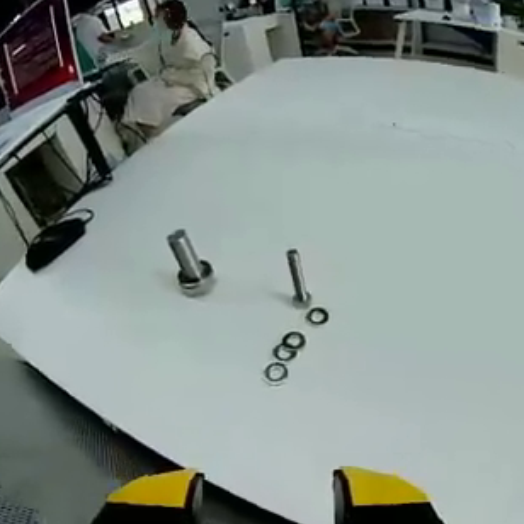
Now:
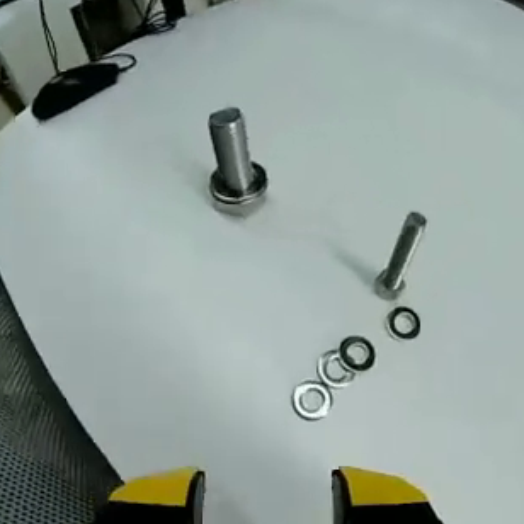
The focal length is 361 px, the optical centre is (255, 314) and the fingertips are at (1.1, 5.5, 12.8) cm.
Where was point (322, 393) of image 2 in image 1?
[279, 369]
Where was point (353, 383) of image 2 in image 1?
[297, 357]
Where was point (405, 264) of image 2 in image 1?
[302, 283]
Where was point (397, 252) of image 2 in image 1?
[294, 278]
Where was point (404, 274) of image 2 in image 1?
[305, 289]
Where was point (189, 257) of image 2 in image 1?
[177, 327]
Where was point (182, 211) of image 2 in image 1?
[162, 303]
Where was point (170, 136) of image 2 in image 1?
[136, 259]
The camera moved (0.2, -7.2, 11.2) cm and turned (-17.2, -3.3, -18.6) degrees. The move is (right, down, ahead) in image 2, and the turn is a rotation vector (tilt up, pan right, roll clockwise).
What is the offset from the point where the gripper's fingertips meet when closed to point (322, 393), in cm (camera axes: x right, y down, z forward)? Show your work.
Match in image 1: (279, 369)
Lens distortion: small
Without the rotation = (279, 369) rotated by (17.2, 3.3, 18.6) degrees = (298, 270)
Shift in y = 270 - 393 = -123 px
Pixels from centre = 270 - 314 = -44 px
Depth = (focal length * move down - pixels from centre * move ahead) / shift = (361 * (-7.2) - (-44) * 11.2) / (-123) = (-2599.2 - (-492.8)) / (-123) = -2106.4 / (-123) = 17.1 cm
Right of the camera ≈ 3.3 cm
Down from the camera ≈ 3.9 cm
Offset = (right, down, depth) - fingertips = (3.3, 3.9, 17.1) - (1.1, 5.5, 12.8) = (2.2, -1.6, 4.3) cm
Would the fingertips close on that exact spot? no
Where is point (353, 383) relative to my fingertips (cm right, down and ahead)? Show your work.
Match in image 1: (297, 357)
Lens distortion: small
Without the rotation = (297, 357) rotated by (17.2, 3.3, 18.6) degrees = (320, 264)
Shift in y = 264 - 383 = -119 px
Pixels from centre = 264 - 314 = -50 px
Depth = (focal length * move down - pixels from centre * move ahead) / shift = (361 * (-7.2) - (-50) * 11.2) / (-119) = (-2599.2 - (-560)) / (-119) = -2039.2 / (-119) = 17.1 cm
Right of the camera ≈ 4.8 cm
Down from the camera ≈ 3.4 cm
Offset = (right, down, depth) - fingertips = (4.8, 3.4, 17.1) - (1.1, 5.5, 12.8) = (3.7, -2.1, 4.3) cm
Would the fingertips close on that exact spot? no
